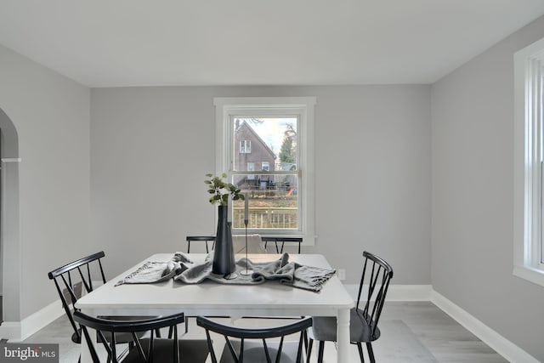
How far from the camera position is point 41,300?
2953 millimetres

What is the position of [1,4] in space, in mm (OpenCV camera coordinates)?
(-1706, -1114, 1980)

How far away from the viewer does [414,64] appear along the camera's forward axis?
3.00m

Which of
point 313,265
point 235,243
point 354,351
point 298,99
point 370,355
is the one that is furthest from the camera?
point 298,99

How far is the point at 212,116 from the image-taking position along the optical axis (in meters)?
3.69

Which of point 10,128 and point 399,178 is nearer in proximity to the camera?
point 10,128

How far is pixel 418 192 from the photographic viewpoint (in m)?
3.63

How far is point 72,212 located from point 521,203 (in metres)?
4.17

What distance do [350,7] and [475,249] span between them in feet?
7.69

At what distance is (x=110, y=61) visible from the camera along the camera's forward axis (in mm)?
2918

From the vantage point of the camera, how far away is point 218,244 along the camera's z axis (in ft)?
6.21

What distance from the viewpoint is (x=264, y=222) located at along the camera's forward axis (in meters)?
3.78

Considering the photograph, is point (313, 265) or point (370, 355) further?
point (313, 265)

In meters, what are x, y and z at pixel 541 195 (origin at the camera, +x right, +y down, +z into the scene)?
(1.93, 0.10, 2.25)

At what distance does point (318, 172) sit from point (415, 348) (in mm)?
1927

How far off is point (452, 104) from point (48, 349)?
4284mm

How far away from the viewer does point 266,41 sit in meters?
2.49

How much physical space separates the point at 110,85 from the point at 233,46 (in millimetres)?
1862

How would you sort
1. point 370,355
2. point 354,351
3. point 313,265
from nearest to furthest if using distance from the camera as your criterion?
point 370,355
point 313,265
point 354,351

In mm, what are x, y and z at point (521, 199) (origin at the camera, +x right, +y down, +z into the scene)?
(1821, 130, 2293)

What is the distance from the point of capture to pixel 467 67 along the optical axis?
2.97m

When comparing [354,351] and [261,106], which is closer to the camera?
[354,351]

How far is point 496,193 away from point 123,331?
111 inches
